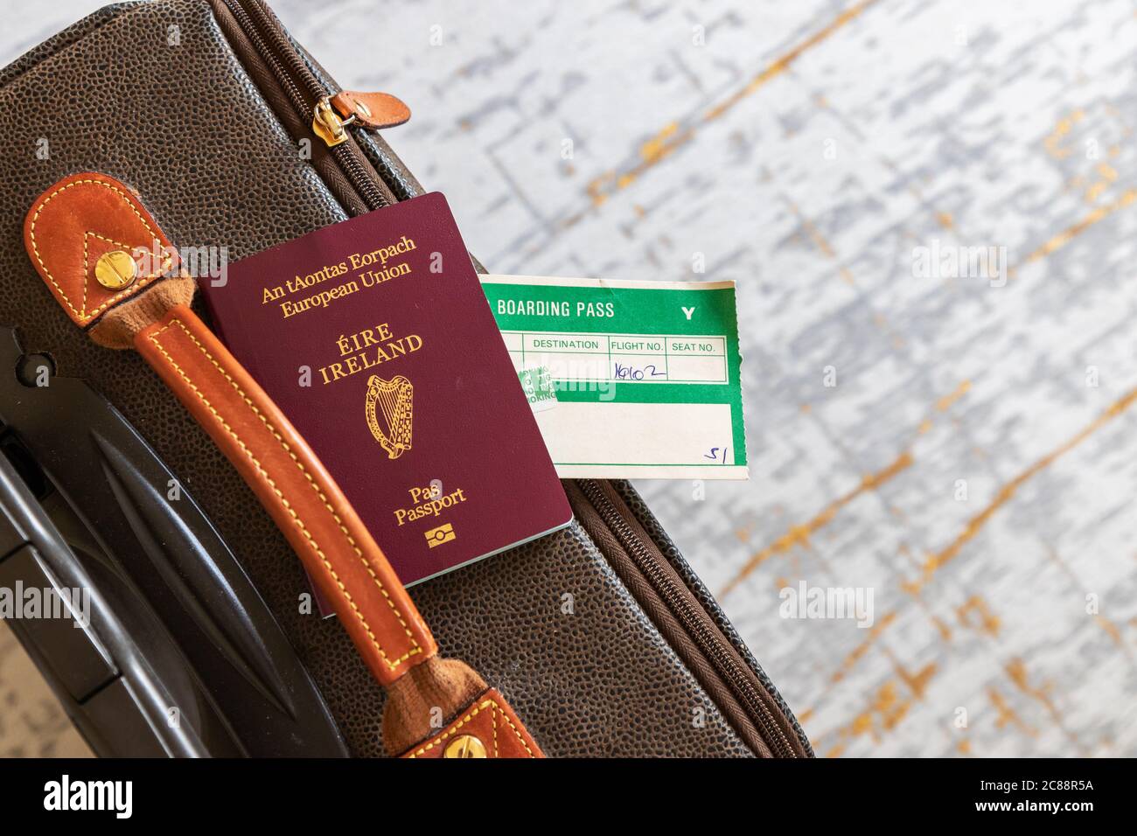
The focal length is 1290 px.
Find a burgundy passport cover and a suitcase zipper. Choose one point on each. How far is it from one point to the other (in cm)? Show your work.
Burgundy passport cover: pixel (396, 383), depth ≈ 45.6 cm
Suitcase zipper: pixel (690, 617), depth ≈ 47.3 cm
Offset in the image plane ≈ 13.5 cm
Depth offset = 47.3 - 45.6 = 1.7 cm
Straight-line distance = sqrt(offset in the image plane^2 + depth offset^2) = sqrt(13.5^2 + 1.7^2) = 13.6 cm
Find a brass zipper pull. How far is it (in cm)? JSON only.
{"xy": [356, 114], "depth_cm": 48.0}
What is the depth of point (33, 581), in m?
0.41
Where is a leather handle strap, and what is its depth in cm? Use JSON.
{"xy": [265, 454], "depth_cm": 41.7}
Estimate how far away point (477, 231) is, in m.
0.64
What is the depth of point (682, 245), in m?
0.64
